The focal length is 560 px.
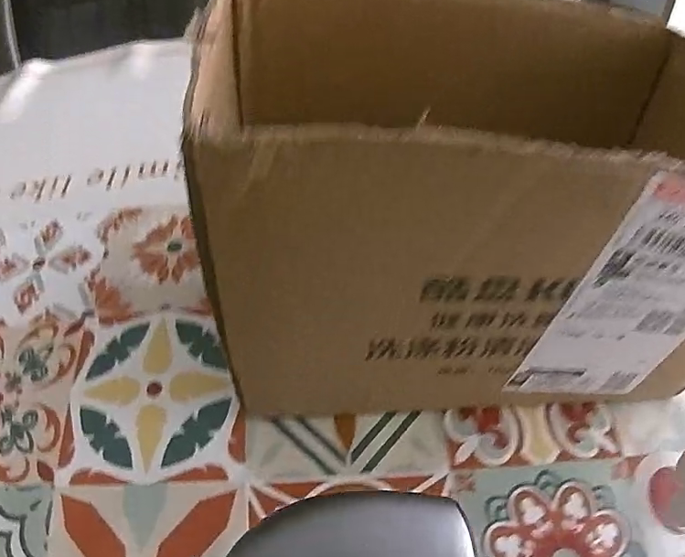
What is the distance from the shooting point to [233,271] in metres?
0.175

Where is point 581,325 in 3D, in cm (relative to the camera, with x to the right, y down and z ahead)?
(9.5, 1.5, 21.0)

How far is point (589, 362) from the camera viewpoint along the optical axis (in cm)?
23.1

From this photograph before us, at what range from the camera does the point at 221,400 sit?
0.845 feet

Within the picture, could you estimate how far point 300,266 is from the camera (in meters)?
0.176

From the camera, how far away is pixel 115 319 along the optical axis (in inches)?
11.43

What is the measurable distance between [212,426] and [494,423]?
0.436 feet

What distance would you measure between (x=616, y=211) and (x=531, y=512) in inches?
5.45

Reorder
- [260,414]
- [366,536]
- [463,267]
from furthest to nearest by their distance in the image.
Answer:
1. [260,414]
2. [463,267]
3. [366,536]

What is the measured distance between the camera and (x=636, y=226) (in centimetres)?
17.1

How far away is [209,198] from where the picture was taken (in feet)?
0.500

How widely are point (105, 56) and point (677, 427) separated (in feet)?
1.990

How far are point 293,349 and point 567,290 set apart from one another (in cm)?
10.4

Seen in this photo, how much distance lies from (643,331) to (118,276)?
0.276 metres

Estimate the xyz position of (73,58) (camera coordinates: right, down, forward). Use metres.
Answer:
(-0.288, -0.262, 0.545)

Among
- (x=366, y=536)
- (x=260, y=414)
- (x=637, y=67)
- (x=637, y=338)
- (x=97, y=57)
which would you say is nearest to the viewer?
(x=366, y=536)

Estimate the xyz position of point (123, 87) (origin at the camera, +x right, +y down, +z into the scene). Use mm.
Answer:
(-200, -191, 483)

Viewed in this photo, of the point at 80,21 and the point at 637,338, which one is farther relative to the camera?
the point at 80,21

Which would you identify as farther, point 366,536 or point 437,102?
point 437,102

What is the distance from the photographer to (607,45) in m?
0.263

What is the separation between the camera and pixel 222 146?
14.1 cm

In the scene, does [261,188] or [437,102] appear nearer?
[261,188]

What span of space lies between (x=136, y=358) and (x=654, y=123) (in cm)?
31.3
